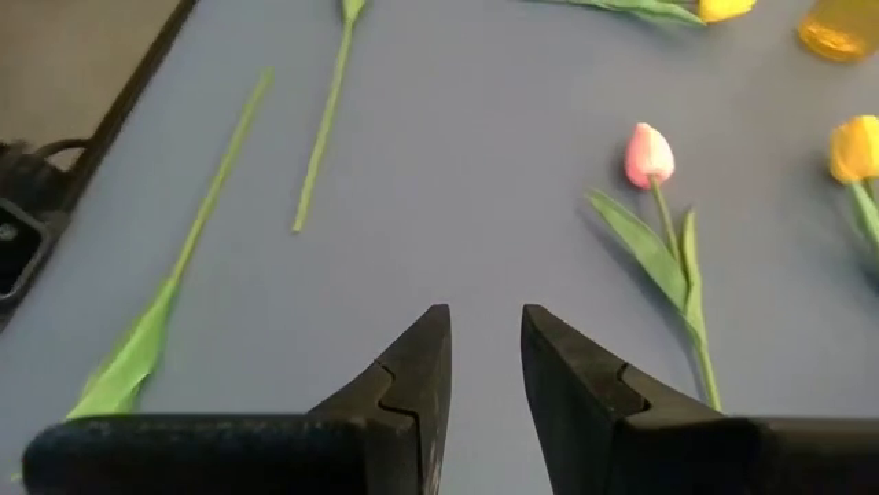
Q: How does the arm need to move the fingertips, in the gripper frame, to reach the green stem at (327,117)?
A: The green stem at (327,117) is 96 millimeters to the left, 33 millimeters up and 235 millimeters forward.
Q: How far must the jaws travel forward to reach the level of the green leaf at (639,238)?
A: 160 millimeters along the approach axis.
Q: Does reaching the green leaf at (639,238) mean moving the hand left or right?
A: I'd say right.
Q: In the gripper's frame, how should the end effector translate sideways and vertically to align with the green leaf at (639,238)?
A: In the gripper's own frame, pointing the fingers straight at the green leaf at (639,238) calls for a shift of 107 millimeters to the right and 33 millimeters down.
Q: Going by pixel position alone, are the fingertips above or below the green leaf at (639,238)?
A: The fingertips appear below the green leaf at (639,238) in the frame.
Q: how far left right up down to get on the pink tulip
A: That's 124 millimeters to the right and 12 millimeters up.
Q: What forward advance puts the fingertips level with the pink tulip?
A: Around 201 millimeters forward.
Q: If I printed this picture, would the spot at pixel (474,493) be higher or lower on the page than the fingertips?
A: The spot at pixel (474,493) is lower in the picture.
